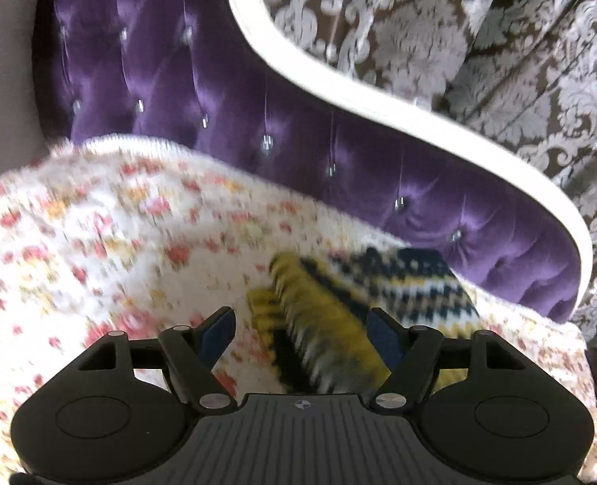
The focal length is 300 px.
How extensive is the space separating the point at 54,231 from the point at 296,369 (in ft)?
0.741

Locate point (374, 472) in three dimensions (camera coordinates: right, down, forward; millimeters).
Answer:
(13, 40, 39)

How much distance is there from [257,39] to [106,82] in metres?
0.211

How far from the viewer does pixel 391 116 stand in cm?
34.2

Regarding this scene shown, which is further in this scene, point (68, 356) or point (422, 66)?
point (422, 66)

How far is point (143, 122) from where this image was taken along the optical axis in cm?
33.7

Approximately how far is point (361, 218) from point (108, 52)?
0.411 meters

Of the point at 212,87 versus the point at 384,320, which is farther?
the point at 212,87

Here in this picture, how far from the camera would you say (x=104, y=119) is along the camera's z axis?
32.2cm

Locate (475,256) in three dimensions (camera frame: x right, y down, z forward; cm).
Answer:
(24.7, 1.8, 36.6)

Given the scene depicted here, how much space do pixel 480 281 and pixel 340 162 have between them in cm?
26.5

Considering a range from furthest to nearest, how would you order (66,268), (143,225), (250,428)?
(143,225), (66,268), (250,428)

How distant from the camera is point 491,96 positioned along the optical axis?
0.308 metres

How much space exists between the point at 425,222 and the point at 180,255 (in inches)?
11.59

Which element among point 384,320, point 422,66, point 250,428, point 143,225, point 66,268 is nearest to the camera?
point 250,428

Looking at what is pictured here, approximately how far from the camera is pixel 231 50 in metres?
0.314

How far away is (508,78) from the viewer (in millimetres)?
277

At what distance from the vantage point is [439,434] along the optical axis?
0.150 ft

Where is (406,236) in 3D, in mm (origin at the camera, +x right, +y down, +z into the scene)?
(142, -8, 375)

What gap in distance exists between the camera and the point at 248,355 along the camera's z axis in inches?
7.66

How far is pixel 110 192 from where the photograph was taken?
24.6cm

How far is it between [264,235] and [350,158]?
0.148 meters

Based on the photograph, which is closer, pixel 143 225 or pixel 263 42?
pixel 143 225
